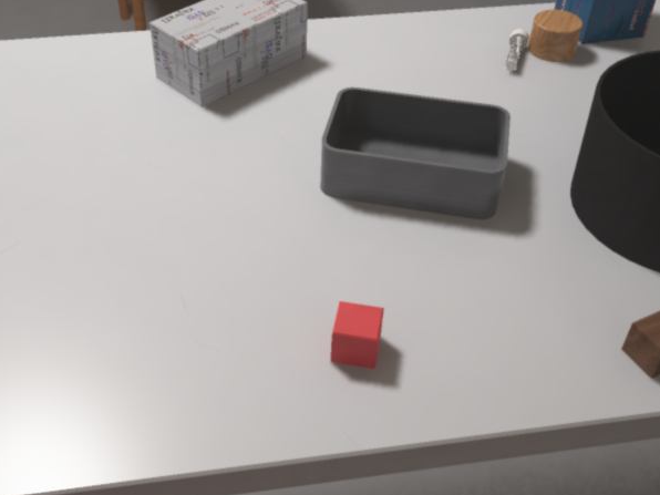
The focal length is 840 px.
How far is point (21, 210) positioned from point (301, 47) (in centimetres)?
32.5

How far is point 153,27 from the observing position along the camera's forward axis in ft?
2.503

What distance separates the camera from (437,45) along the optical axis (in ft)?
2.838

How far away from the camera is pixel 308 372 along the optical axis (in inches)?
21.62

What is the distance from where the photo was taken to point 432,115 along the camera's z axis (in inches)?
28.24

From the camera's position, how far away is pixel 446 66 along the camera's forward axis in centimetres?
83.5

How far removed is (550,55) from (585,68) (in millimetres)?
36

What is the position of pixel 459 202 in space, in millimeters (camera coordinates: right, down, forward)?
(101, -36, 659)

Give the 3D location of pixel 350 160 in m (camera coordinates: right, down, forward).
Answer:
(0.016, -0.068, 0.652)

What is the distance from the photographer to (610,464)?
1380 mm

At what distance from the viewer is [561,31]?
2.707 ft

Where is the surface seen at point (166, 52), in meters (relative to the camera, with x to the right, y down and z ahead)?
(-0.151, -0.181, 0.768)

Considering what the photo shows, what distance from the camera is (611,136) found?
1.983ft

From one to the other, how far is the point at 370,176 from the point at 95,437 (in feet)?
0.948

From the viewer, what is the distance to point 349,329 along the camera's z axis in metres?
0.538

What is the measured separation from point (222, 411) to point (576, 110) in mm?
458

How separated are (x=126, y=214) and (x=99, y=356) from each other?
0.474 ft
